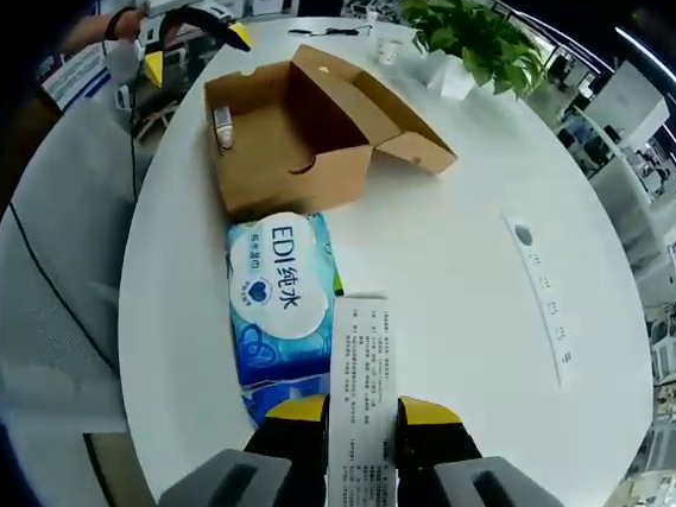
camera-to-spot at pixel <245, 336> distance (cm)	17.0
camera-to-spot at pixel <551, 405> distance (cm)	20.2
camera-to-spot at pixel <242, 333> distance (cm)	17.1
camera-to-spot at pixel <507, 166> distance (cm)	41.0
camera-to-spot at pixel <459, 232> distance (cm)	30.9
camera-to-spot at pixel <365, 392> distance (cm)	8.4
